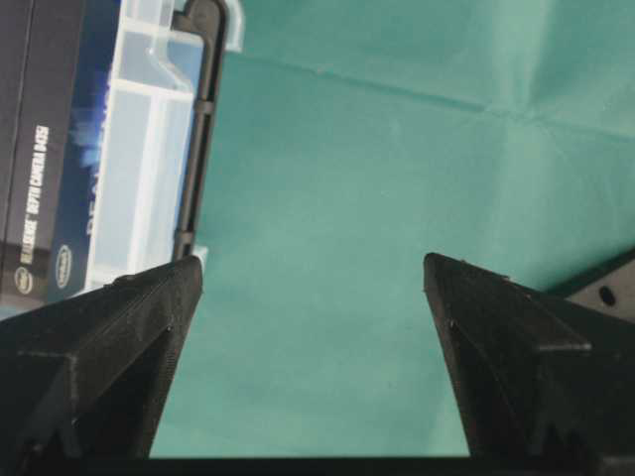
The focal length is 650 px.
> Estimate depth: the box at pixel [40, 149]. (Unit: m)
0.28
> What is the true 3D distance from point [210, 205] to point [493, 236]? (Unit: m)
0.17
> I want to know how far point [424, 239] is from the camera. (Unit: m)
0.39
